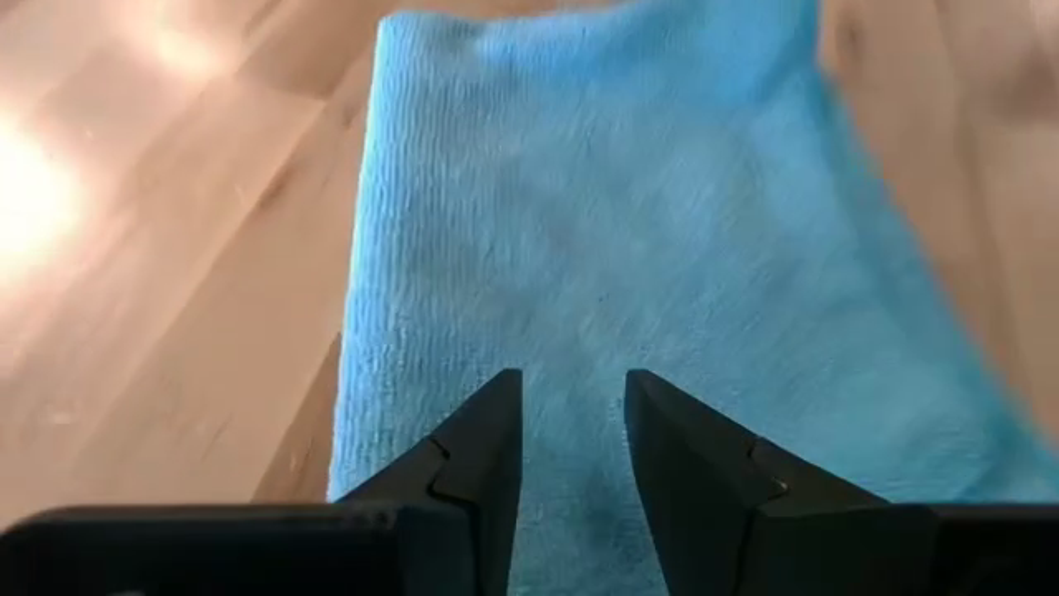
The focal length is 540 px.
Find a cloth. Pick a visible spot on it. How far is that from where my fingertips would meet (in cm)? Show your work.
Where the fingertips would meet: pixel (582, 397), depth ≈ 11.0 cm
Cloth: pixel (571, 434), depth ≈ 13.0 cm
Forward = object depth - fingertip depth = 13.0 - 11.0 = 2.0 cm
Right of the fingertips ≈ -0.1 cm
Down from the fingertips ≈ 1.3 cm
Distance = √(forward² + right² + down²) = √(2.0² + (-0.1)² + 1.3²) = 2.4 cm
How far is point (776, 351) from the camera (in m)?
0.143
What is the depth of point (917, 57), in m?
0.222
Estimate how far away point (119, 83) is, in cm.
18.7
